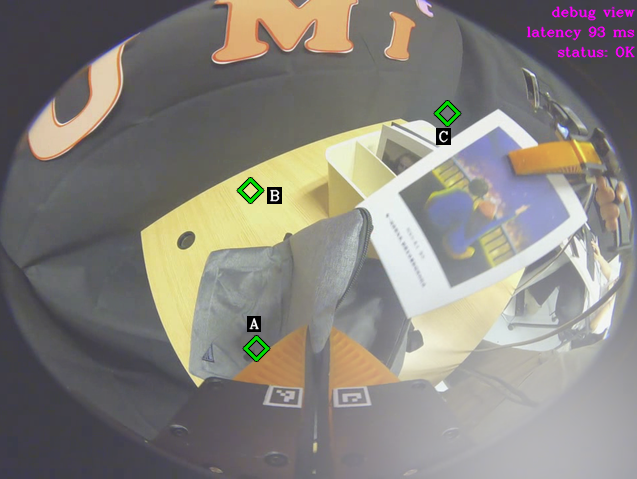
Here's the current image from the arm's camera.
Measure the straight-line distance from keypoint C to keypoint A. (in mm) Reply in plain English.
Just about 1279 mm.
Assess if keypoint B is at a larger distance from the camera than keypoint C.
No.
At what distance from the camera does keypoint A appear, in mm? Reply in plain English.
Its depth is about 295 mm.
